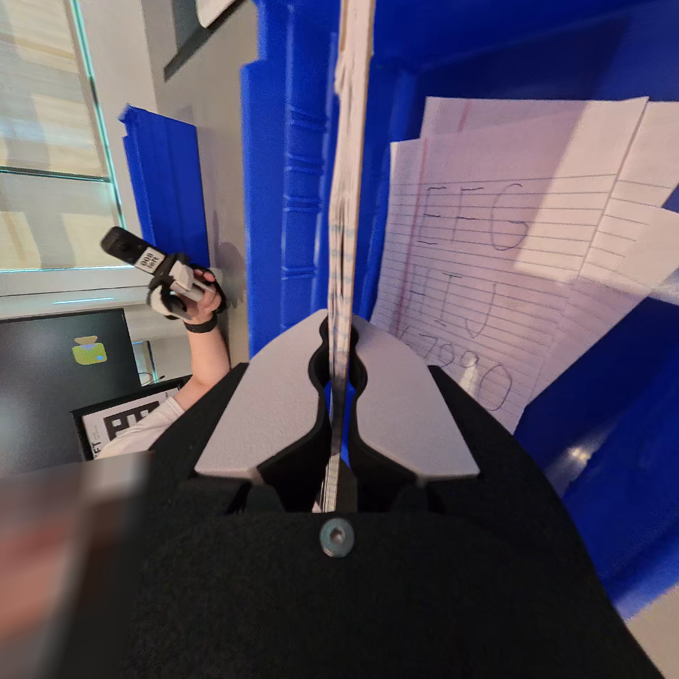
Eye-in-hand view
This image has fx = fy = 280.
dist point 88,260 to the lined notepad at pixel 345,205 (cm): 328.4
the lined notepad at pixel 345,205 observed depth (cm): 7.6
point 38,37 camera depth (cm): 187.6
depth of point 350,40 (cm): 6.8
sensor-to-point 566,124 distance (cm): 12.6
depth offset point 88,260 relative to point 593,420 (cm): 231.6
